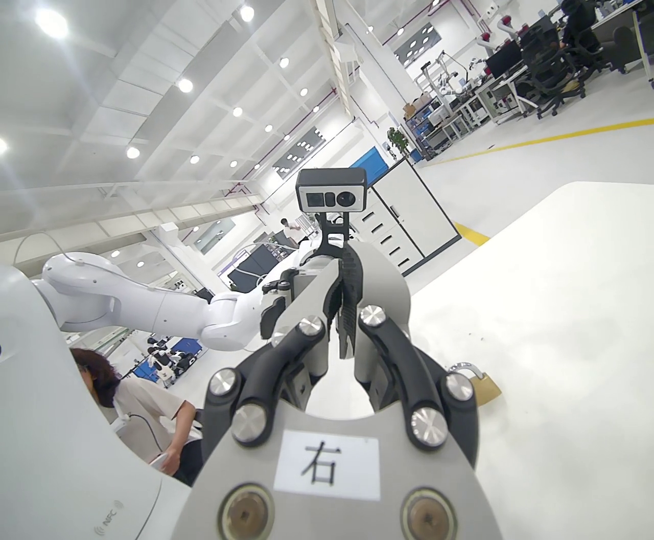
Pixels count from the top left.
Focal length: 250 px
Input: Next, the distance between the surface at x=421, y=305 and the surface at x=554, y=495. Give it in m. Roughly is fine. Answer in JSON.
Output: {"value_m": 0.4}
Input: How do the surface at x=554, y=495 and the surface at x=421, y=305 compare, which is closer to the camera? Answer in JSON.
Output: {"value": "surface at x=554, y=495"}
Input: Say whether the surface at x=134, y=105 is located less than 1 metre from the camera that shot this. Answer in JSON.
Output: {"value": false}
Input: Which would the camera see as farther away: the surface at x=101, y=86 or the surface at x=253, y=209? Answer in JSON.
Output: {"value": "surface at x=253, y=209"}
Input: How far back from the lens is the surface at x=151, y=197? Give it in m. Roughly is fine. Answer in JSON.
Output: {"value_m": 5.0}
Input: At what distance from the camera does the surface at x=307, y=89 appear? Give it in m. Roughly is fine. Answer in JSON.
Output: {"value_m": 5.9}
Input: What's the distance between the surface at x=134, y=105 and the surface at x=253, y=209? Give it in m. Roughly is fine. Answer in JSON.
Output: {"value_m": 3.6}
